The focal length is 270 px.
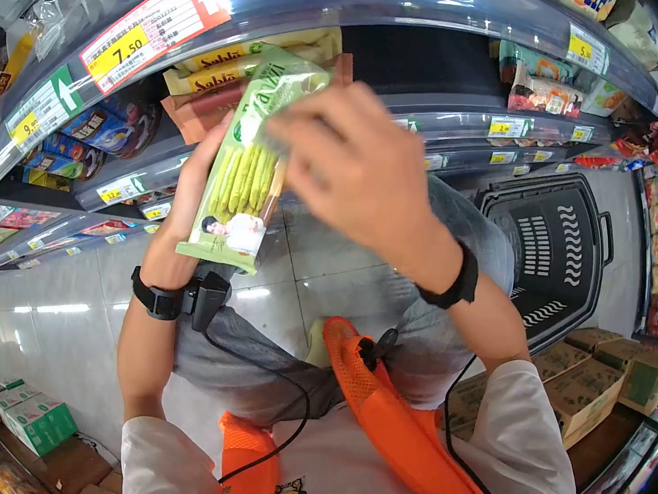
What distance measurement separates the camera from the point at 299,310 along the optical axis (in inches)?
31.40

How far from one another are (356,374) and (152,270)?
0.32 m

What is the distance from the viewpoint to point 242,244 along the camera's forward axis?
0.713 ft

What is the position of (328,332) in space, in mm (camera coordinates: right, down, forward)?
(0, 175, 539)

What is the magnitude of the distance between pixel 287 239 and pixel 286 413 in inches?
19.64

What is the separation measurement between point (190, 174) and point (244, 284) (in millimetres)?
630

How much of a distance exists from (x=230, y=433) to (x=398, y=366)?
0.962 ft

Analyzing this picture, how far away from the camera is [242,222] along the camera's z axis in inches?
8.32

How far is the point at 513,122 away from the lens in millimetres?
320

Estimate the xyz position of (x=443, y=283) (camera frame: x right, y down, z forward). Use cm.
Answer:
(10.1, 3.2, 22.2)

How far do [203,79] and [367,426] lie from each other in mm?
457

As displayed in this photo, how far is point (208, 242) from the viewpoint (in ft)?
0.68

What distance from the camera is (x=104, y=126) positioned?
202 mm

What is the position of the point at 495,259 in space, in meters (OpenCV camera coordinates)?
(0.206, 0.016, 0.289)

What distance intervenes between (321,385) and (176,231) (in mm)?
386

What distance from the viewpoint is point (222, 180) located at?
0.641ft

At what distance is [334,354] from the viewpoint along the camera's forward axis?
18.23 inches

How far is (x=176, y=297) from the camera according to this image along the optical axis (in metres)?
0.24
